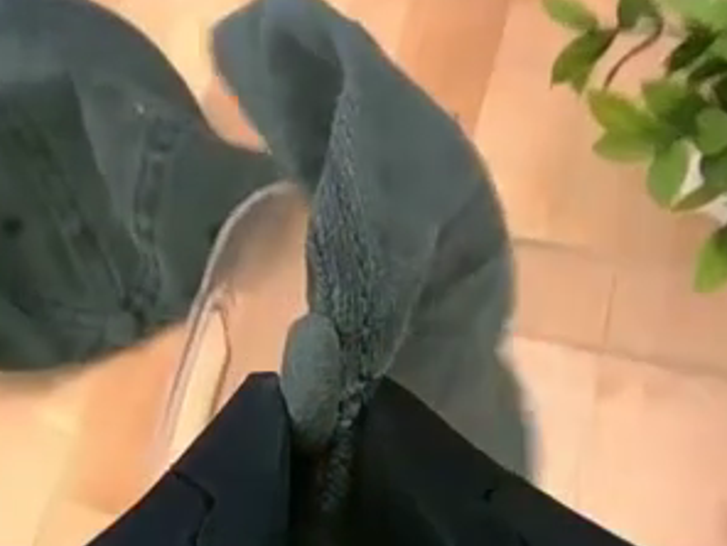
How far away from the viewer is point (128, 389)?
37.4 cm

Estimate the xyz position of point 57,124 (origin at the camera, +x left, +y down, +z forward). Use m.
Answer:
(0.146, -0.071, 0.363)

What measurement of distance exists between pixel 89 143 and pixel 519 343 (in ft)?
0.710

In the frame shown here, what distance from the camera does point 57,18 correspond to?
40.4 cm

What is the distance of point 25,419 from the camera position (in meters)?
0.375

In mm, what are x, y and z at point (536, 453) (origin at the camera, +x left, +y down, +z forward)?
(-71, 75, 345)

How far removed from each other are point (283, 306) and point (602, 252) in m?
0.146

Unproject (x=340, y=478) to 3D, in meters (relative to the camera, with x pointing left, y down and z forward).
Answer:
(0.003, 0.024, 0.094)

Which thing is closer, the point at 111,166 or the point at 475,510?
the point at 475,510

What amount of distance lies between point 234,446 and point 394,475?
0.63 inches

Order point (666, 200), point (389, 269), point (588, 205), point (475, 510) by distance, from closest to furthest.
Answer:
point (475, 510) → point (389, 269) → point (666, 200) → point (588, 205)

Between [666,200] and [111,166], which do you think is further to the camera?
[111,166]

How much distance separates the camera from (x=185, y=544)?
60 millimetres

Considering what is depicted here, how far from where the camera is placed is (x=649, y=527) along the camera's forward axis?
13.11 inches

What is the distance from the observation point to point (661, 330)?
0.359 meters

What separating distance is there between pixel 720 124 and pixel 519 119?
135 millimetres

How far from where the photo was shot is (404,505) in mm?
73

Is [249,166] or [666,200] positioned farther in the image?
[249,166]

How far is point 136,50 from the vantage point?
41.5 cm

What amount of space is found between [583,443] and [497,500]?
0.291 m

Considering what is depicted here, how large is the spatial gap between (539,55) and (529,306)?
129 mm

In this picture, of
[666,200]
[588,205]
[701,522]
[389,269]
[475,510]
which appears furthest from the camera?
[588,205]

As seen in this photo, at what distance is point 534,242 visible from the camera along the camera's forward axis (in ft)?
1.239
